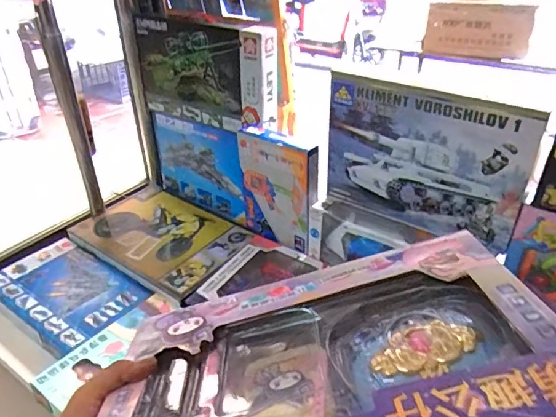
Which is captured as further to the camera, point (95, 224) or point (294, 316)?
point (95, 224)

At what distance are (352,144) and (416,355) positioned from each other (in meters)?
0.84

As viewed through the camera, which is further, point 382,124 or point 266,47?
point 266,47

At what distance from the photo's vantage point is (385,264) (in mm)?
441

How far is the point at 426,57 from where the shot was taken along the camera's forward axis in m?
2.45

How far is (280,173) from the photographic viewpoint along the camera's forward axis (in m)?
1.24

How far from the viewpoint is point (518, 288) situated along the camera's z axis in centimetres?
34.8

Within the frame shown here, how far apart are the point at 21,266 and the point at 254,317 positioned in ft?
3.66

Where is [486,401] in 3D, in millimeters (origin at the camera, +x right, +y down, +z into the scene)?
(118, 109, 265)

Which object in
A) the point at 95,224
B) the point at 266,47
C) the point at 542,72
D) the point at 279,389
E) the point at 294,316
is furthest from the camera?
the point at 542,72

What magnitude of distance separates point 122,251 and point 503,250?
3.262ft

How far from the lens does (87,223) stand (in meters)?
1.43

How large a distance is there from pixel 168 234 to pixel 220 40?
57.3 centimetres

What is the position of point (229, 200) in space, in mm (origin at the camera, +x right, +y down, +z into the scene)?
(-155, -24, 1504)

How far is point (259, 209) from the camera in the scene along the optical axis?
53.66 inches

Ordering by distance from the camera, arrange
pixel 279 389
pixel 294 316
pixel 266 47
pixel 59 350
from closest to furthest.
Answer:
pixel 279 389 < pixel 294 316 < pixel 59 350 < pixel 266 47

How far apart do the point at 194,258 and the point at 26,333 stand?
451 mm

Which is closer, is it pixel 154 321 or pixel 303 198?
pixel 154 321

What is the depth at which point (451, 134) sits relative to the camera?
38.68 inches

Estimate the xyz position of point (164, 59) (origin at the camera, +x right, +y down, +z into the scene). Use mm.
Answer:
(-334, -437, 1387)

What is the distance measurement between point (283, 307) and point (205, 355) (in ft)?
0.27

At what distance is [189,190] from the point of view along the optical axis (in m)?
1.59

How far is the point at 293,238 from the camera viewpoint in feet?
4.32
